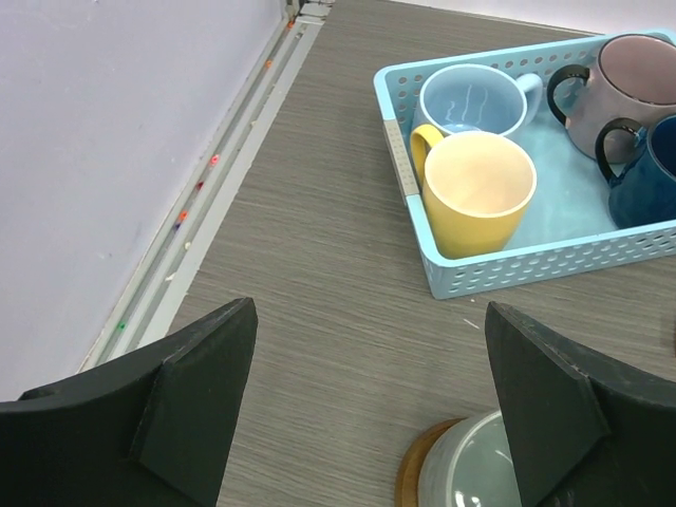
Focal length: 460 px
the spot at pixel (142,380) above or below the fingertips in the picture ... below
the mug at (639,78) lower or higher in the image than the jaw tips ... higher
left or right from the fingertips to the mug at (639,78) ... right
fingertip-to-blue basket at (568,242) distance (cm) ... 22
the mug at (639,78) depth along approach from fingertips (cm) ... 29
